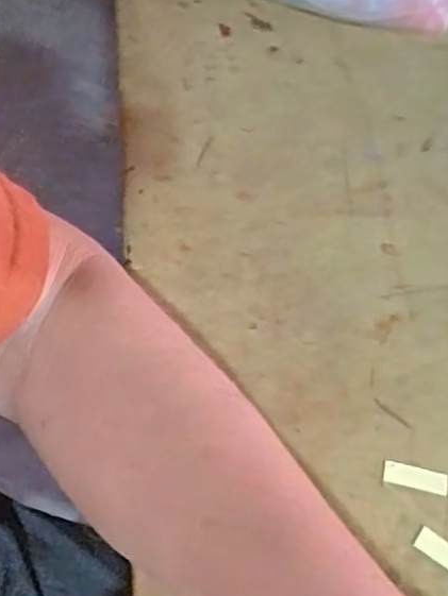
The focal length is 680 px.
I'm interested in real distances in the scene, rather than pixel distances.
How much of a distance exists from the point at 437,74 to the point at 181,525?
1.086 feet

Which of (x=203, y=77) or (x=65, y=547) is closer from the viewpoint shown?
(x=203, y=77)

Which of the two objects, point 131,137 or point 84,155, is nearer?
point 131,137

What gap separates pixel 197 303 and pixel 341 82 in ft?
0.590

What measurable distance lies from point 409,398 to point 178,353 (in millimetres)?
130

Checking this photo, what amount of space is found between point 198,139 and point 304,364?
6.02 inches

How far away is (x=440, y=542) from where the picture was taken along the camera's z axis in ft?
0.973

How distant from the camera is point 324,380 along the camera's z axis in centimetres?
33.4

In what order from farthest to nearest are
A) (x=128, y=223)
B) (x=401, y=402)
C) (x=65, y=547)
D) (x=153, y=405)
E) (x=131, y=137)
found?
1. (x=65, y=547)
2. (x=131, y=137)
3. (x=128, y=223)
4. (x=401, y=402)
5. (x=153, y=405)

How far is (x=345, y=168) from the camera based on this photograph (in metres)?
0.399

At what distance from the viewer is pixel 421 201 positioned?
391mm

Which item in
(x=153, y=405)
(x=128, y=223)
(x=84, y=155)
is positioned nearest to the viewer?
(x=153, y=405)

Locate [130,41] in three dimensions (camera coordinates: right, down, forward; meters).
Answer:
(-0.063, -0.170, 0.451)

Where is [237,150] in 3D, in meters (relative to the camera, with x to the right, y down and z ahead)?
(0.007, -0.086, 0.400)

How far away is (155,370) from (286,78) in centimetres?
24.8

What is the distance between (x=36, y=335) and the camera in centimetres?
27.2

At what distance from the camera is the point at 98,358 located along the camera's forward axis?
25.8cm

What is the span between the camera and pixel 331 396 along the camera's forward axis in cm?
33.0

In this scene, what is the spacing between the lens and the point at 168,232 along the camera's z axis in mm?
371

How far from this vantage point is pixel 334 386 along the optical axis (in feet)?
1.092

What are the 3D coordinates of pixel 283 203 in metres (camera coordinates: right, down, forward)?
(0.033, -0.053, 0.384)

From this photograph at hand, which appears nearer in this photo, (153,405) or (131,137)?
(153,405)

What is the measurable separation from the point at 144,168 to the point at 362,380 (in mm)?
172
